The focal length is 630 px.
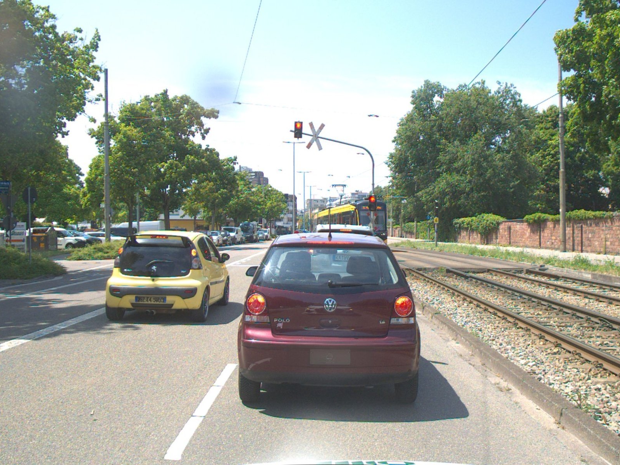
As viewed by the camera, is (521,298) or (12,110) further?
(12,110)

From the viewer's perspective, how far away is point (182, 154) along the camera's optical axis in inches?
2025

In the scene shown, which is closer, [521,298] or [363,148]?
[521,298]

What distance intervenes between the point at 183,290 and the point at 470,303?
6708 millimetres

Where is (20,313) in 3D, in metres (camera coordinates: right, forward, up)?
(-5.25, 11.57, -1.41)

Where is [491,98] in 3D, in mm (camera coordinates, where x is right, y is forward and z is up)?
(20151, 68916, 14207)

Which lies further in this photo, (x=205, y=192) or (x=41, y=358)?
(x=205, y=192)

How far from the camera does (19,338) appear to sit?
8666mm

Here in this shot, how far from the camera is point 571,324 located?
10395 millimetres

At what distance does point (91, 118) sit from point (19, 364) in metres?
21.1

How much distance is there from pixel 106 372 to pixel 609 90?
827 inches

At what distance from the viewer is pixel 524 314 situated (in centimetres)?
1180

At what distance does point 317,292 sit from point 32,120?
20.7m

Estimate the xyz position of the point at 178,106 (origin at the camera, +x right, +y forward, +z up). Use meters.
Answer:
(-10.56, 50.57, 9.65)

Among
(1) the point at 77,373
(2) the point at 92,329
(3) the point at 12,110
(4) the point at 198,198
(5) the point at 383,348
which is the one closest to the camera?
(5) the point at 383,348

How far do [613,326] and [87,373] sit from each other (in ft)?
27.1

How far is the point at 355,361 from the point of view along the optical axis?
200 inches

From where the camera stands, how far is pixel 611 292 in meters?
16.0

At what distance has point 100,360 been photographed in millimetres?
7309

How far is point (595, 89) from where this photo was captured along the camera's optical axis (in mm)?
26691

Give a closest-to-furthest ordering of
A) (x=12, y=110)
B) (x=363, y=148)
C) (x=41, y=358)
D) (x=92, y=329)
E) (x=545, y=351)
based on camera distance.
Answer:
(x=41, y=358) → (x=545, y=351) → (x=92, y=329) → (x=12, y=110) → (x=363, y=148)

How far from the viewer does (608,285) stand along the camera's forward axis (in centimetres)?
1717

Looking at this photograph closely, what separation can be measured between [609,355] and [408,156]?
67201 mm
